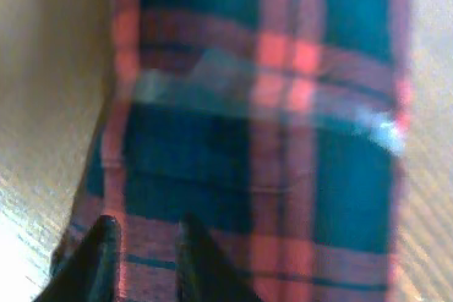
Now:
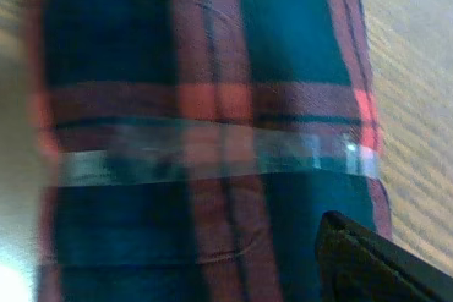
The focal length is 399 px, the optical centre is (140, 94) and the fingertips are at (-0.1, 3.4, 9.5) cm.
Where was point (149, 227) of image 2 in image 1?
[213, 152]
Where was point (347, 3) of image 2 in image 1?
out of view
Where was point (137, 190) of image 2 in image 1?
[207, 117]
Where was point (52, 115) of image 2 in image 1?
[138, 33]
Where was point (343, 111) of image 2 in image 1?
[388, 91]
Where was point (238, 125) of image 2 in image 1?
[302, 80]
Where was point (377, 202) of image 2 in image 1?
[393, 179]
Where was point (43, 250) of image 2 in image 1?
[111, 153]
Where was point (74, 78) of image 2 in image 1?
[166, 4]
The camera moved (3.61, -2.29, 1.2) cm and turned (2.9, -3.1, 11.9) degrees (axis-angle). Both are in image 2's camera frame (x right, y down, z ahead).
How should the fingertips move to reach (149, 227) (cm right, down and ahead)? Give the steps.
Same point in image 1: (213, 152)
Lens distortion: small
With the camera's turn undone = (213, 152) rotated by (-2.9, 3.1, -11.9) degrees = (249, 155)
Shift in x = 249 - 149 = 100 px
Pixels from centre = 249 - 140 = 109 px
Depth = (focal length * move right - pixels from centre * move ahead) / shift = (399 * 3.61 - 109 * 1.2) / 100 = (1440.39 - 130.8) / 100 = 1309.59 / 100 = 13.1 cm
Right of the camera = (x - centre x) * depth / focal length = (149 - 140) * 13.1 / 399 = 0.3 cm
Down from the camera = (y - centre y) * depth / focal length = (227 - 94) * 13.1 / 399 = 4.4 cm
From the fingertips = (right, down, depth) - fingertips = (0.3, 4.4, 13.1) - (-0.1, 3.4, 9.5) = (0.4, 1.0, 3.6) cm
If I closed now, would that point be between the fingertips? no
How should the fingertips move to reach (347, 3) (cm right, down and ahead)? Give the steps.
Same point in image 1: out of view, so can't triangulate
Estimated depth ≈ 19.1 cm
Right of the camera = (x - centre x) * depth / focal length = (347 - 140) * 19.1 / 399 = 9.9 cm
Down from the camera = (y - centre y) * depth / focal length = (3 - 94) * 19.1 / 399 = -4.4 cm
From the fingertips = (right, down, depth) - fingertips = (9.9, -4.4, 19.1) - (-0.1, 3.4, 9.5) = (10.0, -7.8, 9.6) cm
If I closed now, would that point be between the fingertips? no
